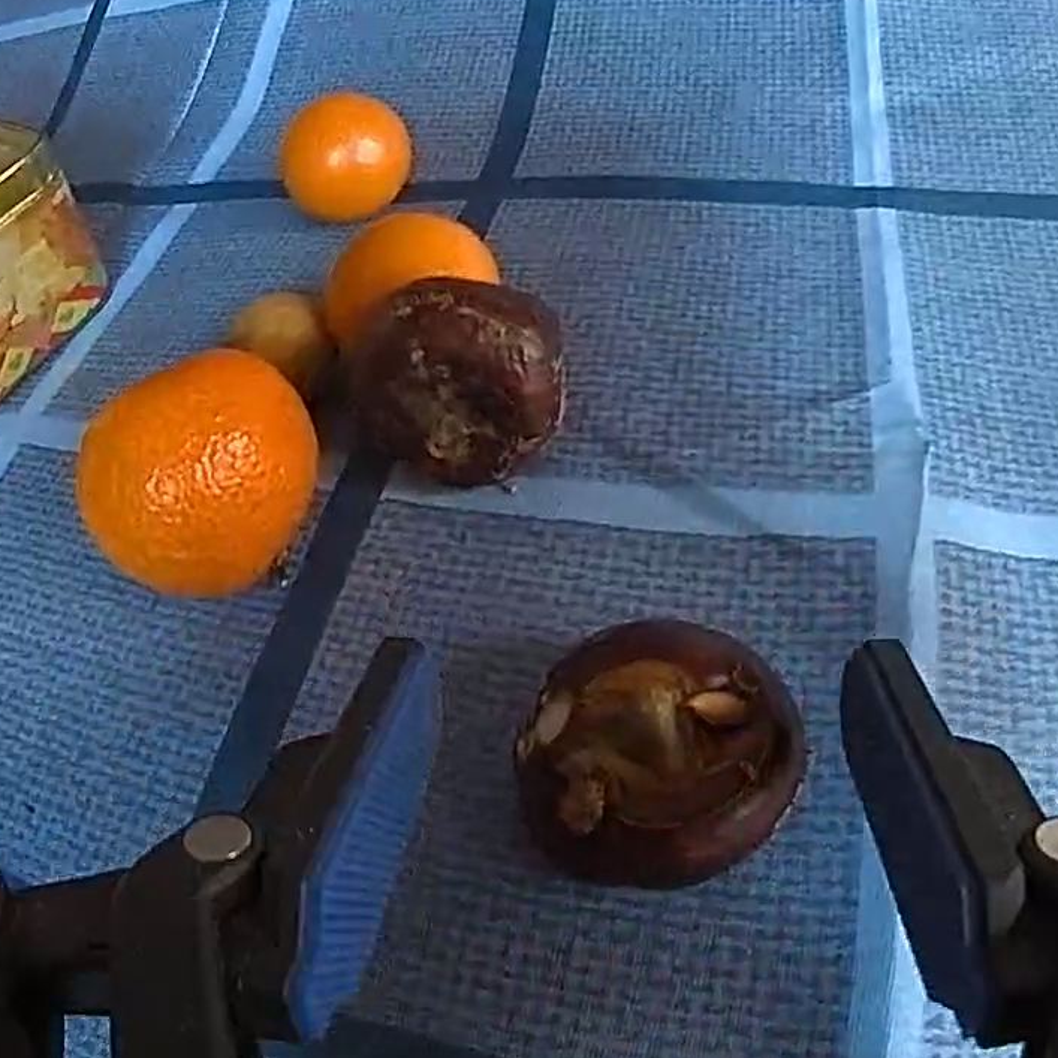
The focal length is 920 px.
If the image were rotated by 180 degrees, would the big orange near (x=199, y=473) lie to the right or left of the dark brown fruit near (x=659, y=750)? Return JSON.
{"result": "right"}

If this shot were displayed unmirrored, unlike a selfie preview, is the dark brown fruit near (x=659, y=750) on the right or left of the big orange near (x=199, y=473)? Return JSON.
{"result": "right"}

